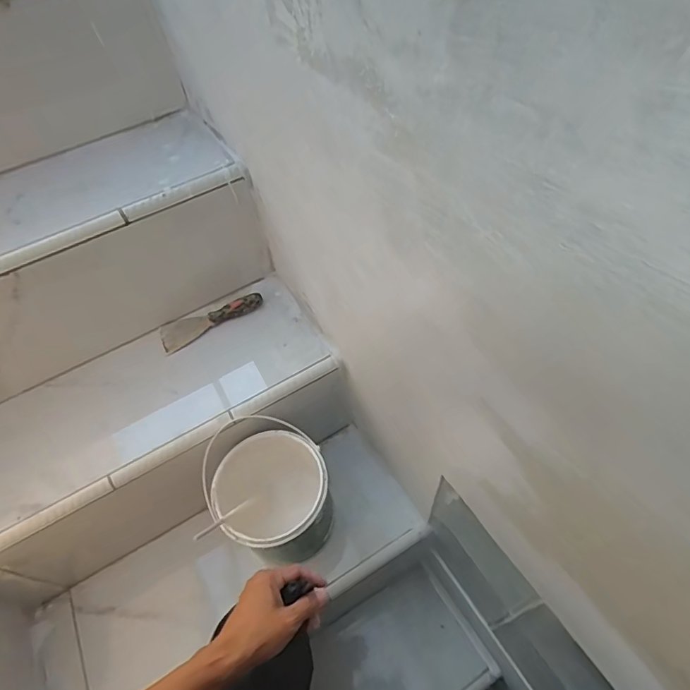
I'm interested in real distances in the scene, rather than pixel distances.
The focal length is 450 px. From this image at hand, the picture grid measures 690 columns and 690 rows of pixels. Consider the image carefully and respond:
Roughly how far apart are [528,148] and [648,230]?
7.5cm

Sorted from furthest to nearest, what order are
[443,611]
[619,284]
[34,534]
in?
[443,611], [34,534], [619,284]

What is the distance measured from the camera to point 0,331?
2.355 feet

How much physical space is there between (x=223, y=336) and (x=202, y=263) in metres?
0.138

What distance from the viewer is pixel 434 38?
267mm

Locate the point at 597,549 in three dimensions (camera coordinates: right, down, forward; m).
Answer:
(0.212, 0.172, 0.380)

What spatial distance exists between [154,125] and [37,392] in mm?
547

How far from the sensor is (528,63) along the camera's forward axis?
223 mm

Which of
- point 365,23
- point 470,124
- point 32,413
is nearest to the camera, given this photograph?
point 470,124

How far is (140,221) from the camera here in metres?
0.709

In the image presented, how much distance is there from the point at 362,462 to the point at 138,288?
53.9 cm

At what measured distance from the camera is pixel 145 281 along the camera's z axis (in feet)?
2.595

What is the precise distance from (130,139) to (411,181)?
0.736 m

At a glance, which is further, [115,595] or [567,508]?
[115,595]

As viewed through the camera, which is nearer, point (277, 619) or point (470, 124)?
point (470, 124)

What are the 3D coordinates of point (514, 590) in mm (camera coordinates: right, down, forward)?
(245, 353, 654)

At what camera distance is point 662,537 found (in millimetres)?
308

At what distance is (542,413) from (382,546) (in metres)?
0.578

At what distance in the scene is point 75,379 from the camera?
2.673 ft

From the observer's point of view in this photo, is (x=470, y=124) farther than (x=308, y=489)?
No

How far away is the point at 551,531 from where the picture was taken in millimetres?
432

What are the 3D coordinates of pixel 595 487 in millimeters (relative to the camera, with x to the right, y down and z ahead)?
(188, 107, 341)

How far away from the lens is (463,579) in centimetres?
82.3
